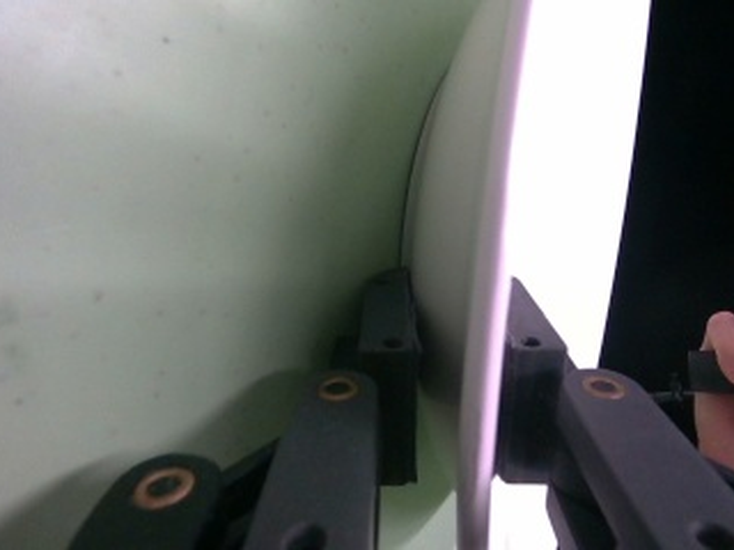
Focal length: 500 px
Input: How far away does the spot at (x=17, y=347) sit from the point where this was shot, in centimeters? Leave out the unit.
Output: 4.9
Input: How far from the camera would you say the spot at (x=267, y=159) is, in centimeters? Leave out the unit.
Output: 7.4
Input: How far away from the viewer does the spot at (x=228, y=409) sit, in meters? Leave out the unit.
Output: 0.075
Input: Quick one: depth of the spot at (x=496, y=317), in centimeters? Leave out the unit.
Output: 6.2
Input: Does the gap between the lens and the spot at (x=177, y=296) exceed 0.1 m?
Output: No.
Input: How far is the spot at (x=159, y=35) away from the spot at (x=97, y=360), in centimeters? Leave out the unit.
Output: 3.7
